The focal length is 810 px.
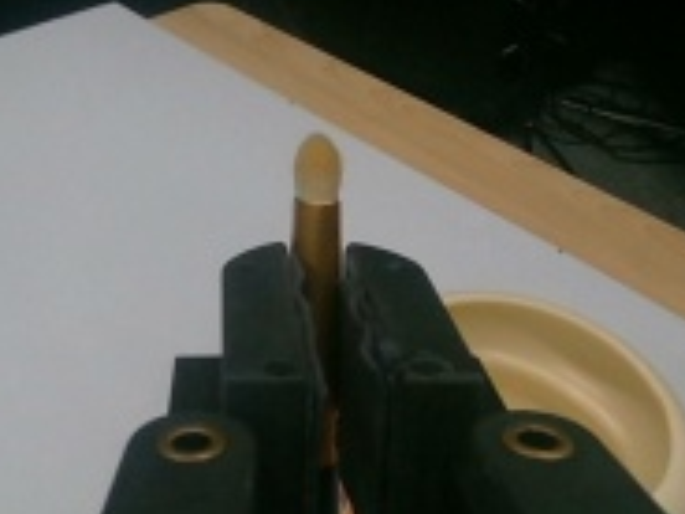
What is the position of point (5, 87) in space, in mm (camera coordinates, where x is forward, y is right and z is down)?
(494, -215, -108)

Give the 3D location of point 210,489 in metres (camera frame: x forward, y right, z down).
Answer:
(0.063, -0.010, 0.018)

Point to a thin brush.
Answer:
(318, 214)

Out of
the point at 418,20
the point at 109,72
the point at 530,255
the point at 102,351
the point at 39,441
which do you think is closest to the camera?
the point at 39,441

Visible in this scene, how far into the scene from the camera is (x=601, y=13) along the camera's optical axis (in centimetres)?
207.4

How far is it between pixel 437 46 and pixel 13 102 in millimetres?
1361

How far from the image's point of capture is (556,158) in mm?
1844

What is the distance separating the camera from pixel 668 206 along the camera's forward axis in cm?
176.2

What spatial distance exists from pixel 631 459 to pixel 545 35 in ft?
5.736

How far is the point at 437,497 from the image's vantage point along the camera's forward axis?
78mm

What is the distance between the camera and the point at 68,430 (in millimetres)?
309

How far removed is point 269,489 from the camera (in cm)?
7.7

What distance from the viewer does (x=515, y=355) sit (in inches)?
10.79

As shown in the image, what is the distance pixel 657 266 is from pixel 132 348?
11.77 inches

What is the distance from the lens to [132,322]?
1.172 ft

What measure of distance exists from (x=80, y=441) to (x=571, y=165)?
166.3 centimetres

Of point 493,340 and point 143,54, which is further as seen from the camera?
point 143,54

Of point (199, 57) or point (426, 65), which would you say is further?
point (426, 65)
